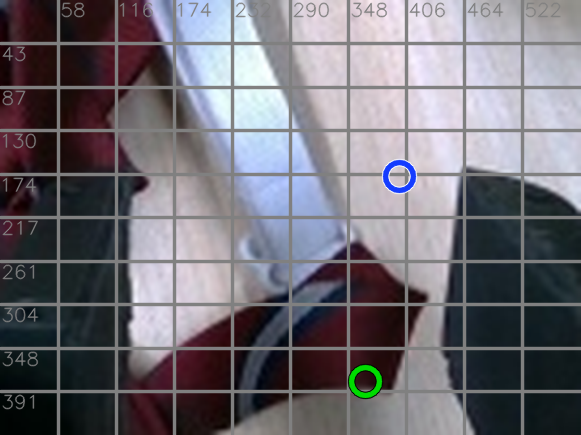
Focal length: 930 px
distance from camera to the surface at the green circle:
14 centimetres
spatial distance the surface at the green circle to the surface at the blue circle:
3 centimetres
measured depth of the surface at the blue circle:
15 centimetres
